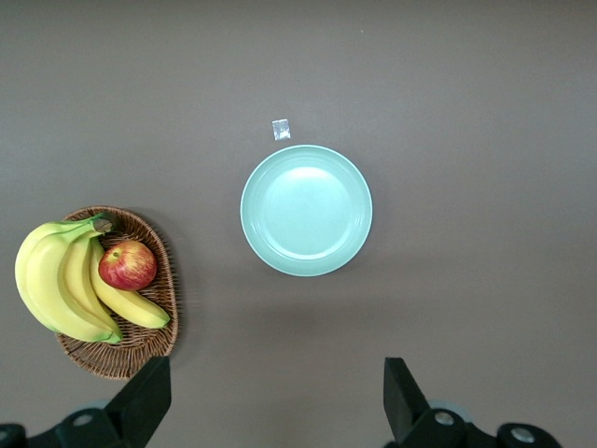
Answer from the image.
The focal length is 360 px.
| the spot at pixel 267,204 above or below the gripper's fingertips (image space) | above |
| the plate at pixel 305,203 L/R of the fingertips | right |
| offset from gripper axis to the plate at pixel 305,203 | 16 mm right, 66 mm up |
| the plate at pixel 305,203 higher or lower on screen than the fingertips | higher |
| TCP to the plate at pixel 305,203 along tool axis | 403 mm |
